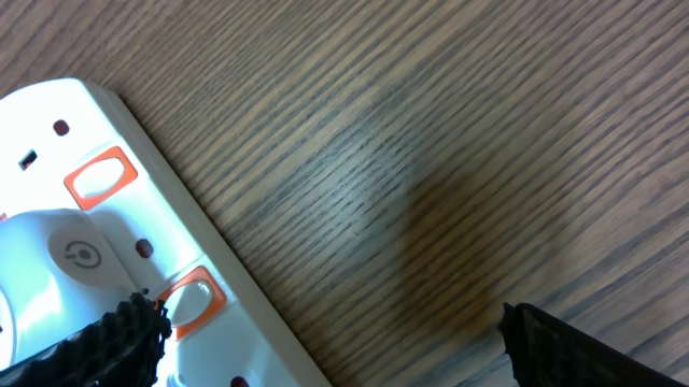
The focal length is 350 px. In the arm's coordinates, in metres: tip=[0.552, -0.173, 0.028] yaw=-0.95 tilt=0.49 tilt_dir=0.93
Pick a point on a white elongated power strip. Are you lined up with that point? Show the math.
White elongated power strip: at (82, 161)
Spot straight below the gripper: (356, 290)
Offset right in the picture ≈ -0.094 m
Offset up in the picture ≈ 0.045 m
Picture right, in the arm's axes = (cos(yaw), sin(yaw)) = (cos(-0.95), sin(-0.95)) = (0.582, -0.813)
Picture up, in the arm's axes = (-sin(yaw), cos(yaw)) = (0.813, 0.582)
Move = offset right · picture right + offset up · picture up = -0.094 · (0.582, -0.813) + 0.045 · (0.813, 0.582) = (-0.018, 0.103) m
New position = tip + move = (0.552, -0.173) + (-0.018, 0.103) = (0.534, -0.070) m
Distance to move = √((-0.018)² + 0.103²) = 0.105 m
Lined up (within 0.02 m)? 0.105 ≥ 0.02, so no
